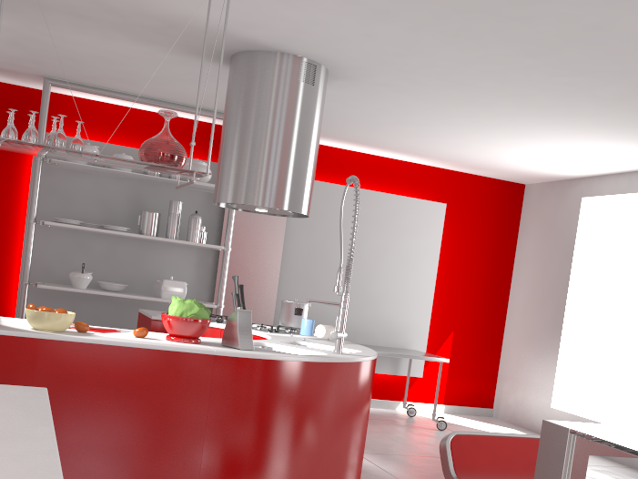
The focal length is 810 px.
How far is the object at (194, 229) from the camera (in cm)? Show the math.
Endpoints: (196, 211), (193, 242)
Physical size ≈ 27.0 cm
Apparent size = √((196 - 193)² + (242 - 211)²) = 31 px
Distance from the camera = focal length × physical size / apparent size = 810 × 27.0 / 31 = 705.5 cm
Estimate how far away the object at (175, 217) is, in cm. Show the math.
Endpoints: (176, 200), (171, 239)
Physical size ≈ 33.4 cm
Apparent size = √((176 - 171)² + (239 - 200)²) = 39 px
Distance from the camera = focal length × physical size / apparent size = 810 × 33.4 / 39 = 693.7 cm
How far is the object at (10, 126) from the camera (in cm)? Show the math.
Endpoints: (9, 108), (9, 139)
Physical size ≈ 12.8 cm
Apparent size = 139 - 108 = 31 px
Distance from the camera = focal length × physical size / apparent size = 810 × 12.8 / 31 = 334.5 cm
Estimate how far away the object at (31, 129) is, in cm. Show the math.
Endpoints: (36, 112), (26, 142)
Physical size ≈ 13.2 cm
Apparent size = √((36 - 26)² + (142 - 112)²) = 32 px
Distance from the camera = focal length × physical size / apparent size = 810 × 13.2 / 32 = 334.1 cm
